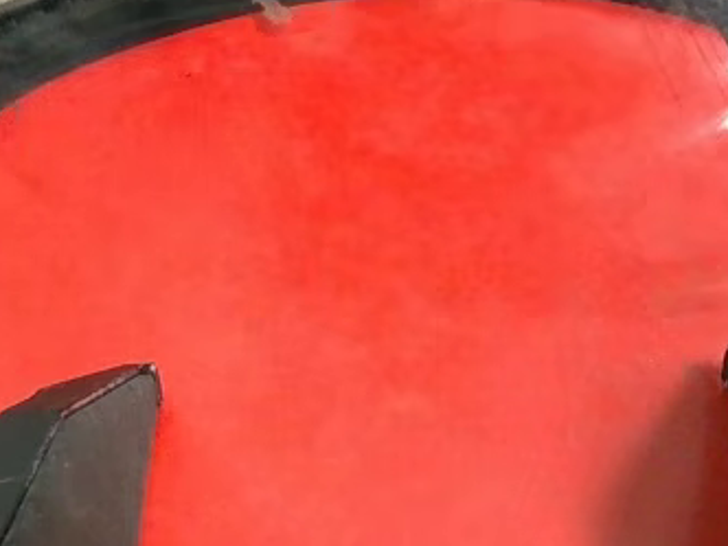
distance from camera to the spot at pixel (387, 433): 0.108 m
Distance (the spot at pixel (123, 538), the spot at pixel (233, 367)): 0.027 m
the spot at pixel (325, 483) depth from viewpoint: 0.104 m
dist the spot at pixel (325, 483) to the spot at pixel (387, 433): 0.010 m
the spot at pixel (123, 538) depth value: 0.090 m
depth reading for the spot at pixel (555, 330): 0.115 m
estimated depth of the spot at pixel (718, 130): 0.132 m
